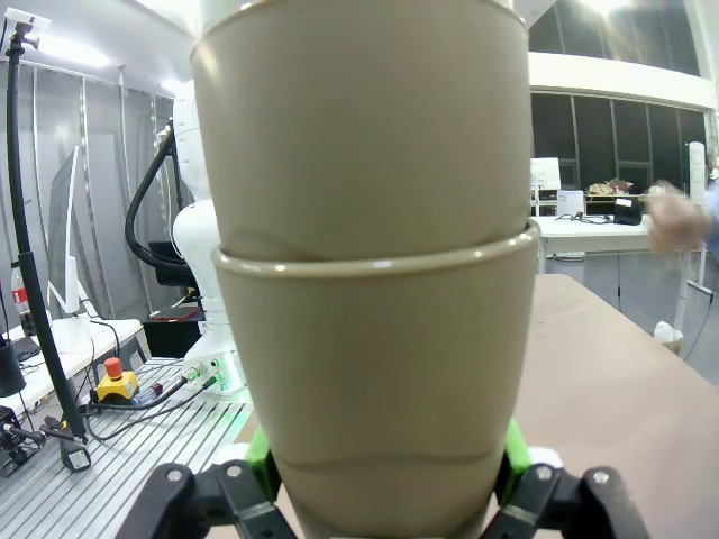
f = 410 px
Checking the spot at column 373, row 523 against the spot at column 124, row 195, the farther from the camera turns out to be the spot at column 124, row 195.
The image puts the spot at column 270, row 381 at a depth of 75 mm.
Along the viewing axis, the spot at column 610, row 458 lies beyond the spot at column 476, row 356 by 239 mm.
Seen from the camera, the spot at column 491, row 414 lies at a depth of 79 mm.
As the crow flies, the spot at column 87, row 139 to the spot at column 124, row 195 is 811 mm.
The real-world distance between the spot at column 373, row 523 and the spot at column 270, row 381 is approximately 45 mm.
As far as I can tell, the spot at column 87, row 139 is 3150 mm from the camera.
